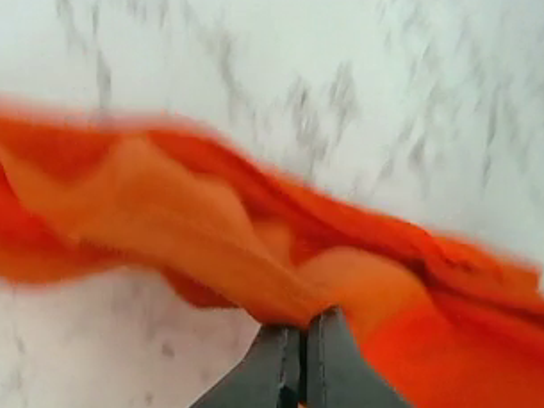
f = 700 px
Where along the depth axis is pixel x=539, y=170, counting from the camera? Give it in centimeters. Pixel x=539, y=170 is at a depth of 64.4cm.
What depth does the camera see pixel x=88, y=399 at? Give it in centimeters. Pixel x=88, y=399 sits 44.5cm from the camera.
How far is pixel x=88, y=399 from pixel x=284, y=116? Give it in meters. The vector from pixel x=88, y=399 to pixel x=284, y=116 has a length of 0.255m.
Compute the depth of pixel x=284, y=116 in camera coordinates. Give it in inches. The z-distance from the camera to pixel x=284, y=116 is 21.8in.
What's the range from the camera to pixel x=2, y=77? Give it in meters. In this image, the depth of pixel x=2, y=77 is roughly 0.480m.
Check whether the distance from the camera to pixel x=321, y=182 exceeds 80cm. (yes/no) no
